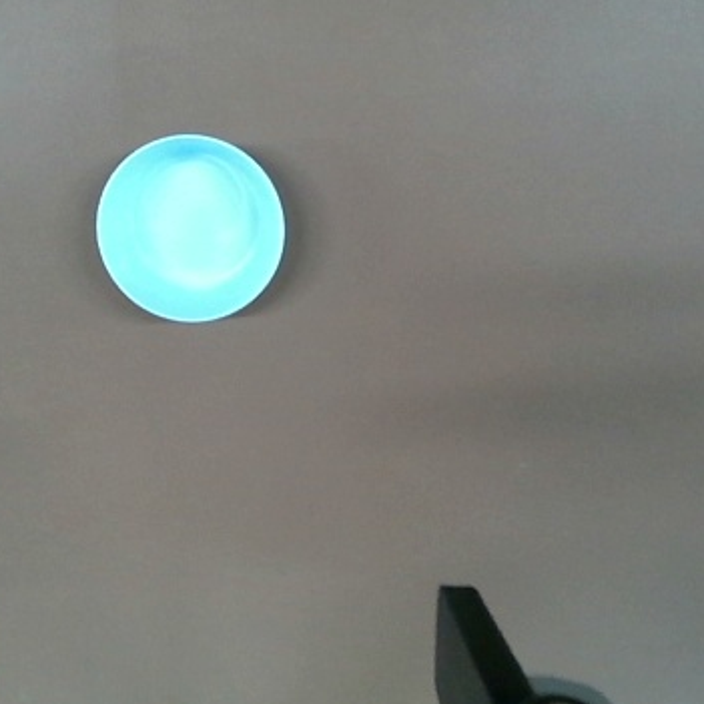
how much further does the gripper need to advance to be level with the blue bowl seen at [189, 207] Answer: Roughly 38.2 centimetres
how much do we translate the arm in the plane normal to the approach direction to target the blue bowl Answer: 3.9 centimetres to the left / 9.3 centimetres up
